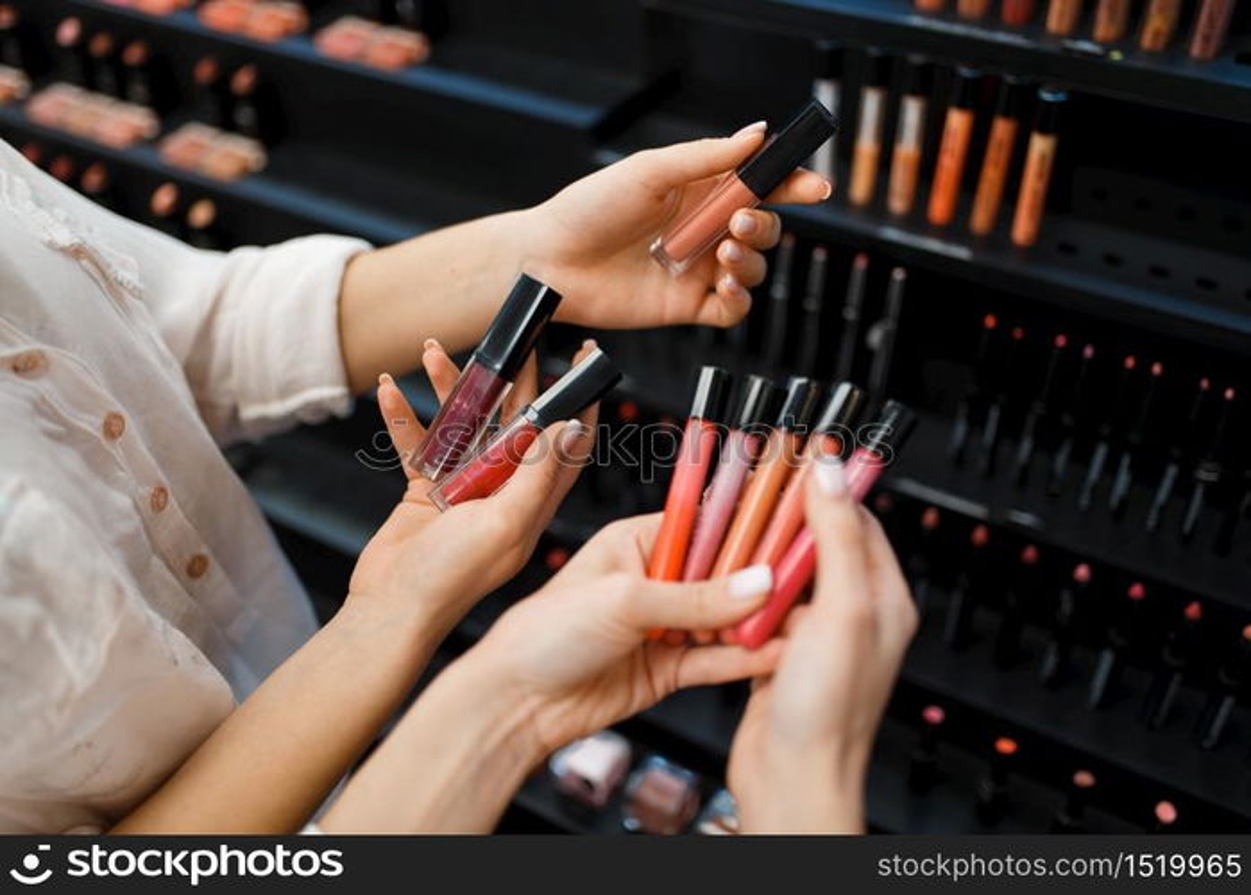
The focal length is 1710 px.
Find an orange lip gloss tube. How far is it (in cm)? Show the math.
Position in the image: (768, 477)
Opposite edges: (718, 577), (811, 380)
Size in the image = sqrt((811 - 718)^2 + (577 - 380)^2) = 218 px
Actual size ≈ 8.5 cm
Distance = focal length * actual size / size in the image = 1710 * 8.5 / 218 = 66.7 cm
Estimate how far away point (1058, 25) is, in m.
0.875
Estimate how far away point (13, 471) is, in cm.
60.7
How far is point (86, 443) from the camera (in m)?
0.656
